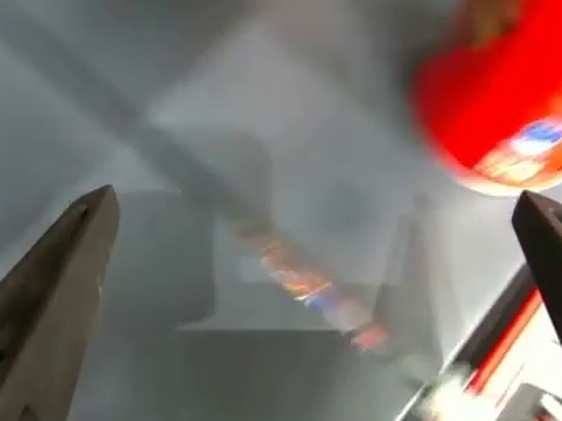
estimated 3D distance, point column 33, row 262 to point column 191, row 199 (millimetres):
90
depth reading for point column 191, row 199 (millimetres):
180
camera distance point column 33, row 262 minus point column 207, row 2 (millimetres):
-117
